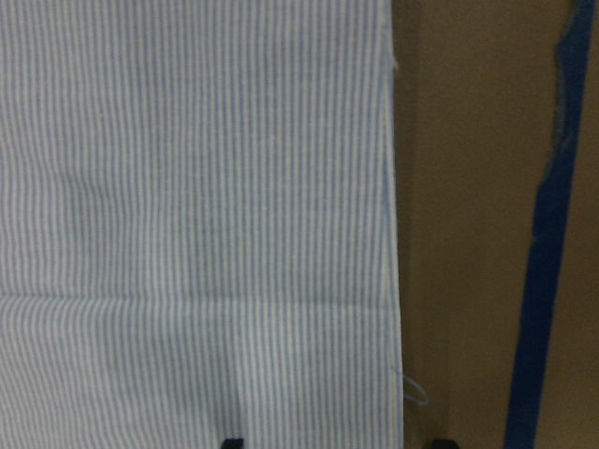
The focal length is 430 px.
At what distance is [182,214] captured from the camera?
0.140 meters

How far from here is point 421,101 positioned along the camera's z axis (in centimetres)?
13.0

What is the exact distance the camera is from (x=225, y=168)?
137 mm

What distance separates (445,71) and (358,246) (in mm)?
58

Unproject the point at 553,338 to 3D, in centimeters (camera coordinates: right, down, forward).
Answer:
(8.2, 3.7, 13.9)

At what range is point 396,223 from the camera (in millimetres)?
136

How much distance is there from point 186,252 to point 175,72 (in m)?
0.057

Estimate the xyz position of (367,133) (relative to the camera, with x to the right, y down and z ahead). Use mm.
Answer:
(20, -27, 131)

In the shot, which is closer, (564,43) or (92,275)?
(564,43)

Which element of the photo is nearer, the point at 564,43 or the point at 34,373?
the point at 564,43

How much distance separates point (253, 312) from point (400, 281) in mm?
49

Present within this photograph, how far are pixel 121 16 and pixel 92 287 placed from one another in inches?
3.45

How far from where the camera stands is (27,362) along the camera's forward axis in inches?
5.99

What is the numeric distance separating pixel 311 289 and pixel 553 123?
3.50 inches

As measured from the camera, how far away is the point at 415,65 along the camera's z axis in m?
0.128

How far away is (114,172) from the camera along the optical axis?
0.457ft

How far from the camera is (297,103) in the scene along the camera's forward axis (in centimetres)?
13.2

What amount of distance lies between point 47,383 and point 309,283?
0.100 metres

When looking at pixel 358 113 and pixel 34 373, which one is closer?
pixel 358 113

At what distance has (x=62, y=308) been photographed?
0.148 meters

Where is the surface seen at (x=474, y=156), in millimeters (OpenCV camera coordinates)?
(53, -20, 132)
